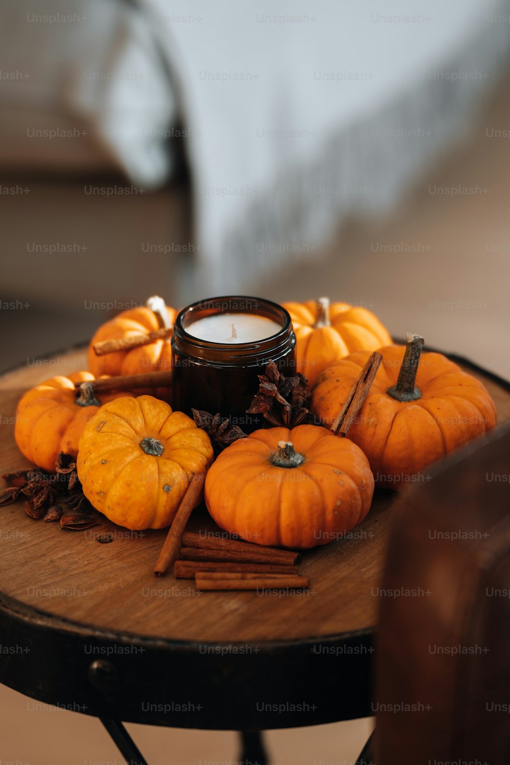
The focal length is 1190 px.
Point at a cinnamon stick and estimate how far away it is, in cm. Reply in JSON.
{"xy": [227, 568], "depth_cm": 68.2}
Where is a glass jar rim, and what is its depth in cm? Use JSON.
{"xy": [232, 307], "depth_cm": 79.6}
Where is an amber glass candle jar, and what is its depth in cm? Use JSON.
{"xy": [229, 360], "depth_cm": 74.1}
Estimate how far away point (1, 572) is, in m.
0.686
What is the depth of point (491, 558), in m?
0.508
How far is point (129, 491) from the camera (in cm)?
70.1
